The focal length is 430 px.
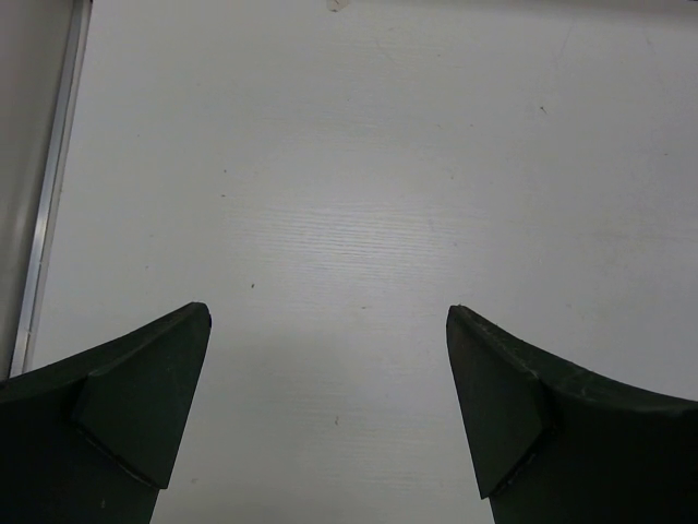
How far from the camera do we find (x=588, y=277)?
0.445 metres

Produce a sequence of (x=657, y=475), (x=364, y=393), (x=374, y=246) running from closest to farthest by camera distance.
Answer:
1. (x=657, y=475)
2. (x=364, y=393)
3. (x=374, y=246)

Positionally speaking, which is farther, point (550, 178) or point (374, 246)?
point (550, 178)

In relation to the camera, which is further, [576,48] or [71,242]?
[576,48]

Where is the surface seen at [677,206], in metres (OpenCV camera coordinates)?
(0.375, -0.066, 0.471)

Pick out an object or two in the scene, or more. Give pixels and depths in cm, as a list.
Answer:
- table (381, 165): 45.1 cm

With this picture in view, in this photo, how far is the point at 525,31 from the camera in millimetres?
500

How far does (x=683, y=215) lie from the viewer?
0.470m

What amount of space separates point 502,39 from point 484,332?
498 mm

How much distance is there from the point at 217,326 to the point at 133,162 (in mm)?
189

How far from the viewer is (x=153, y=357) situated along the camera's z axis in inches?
4.26

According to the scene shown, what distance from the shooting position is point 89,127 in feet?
1.420

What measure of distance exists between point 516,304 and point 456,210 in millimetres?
113

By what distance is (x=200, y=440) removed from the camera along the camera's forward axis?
384mm

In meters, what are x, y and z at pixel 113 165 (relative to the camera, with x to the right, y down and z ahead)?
(-0.228, -0.101, 0.427)

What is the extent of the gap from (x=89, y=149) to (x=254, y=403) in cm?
30.2

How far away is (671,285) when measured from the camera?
452mm

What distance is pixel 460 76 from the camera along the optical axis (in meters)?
0.480
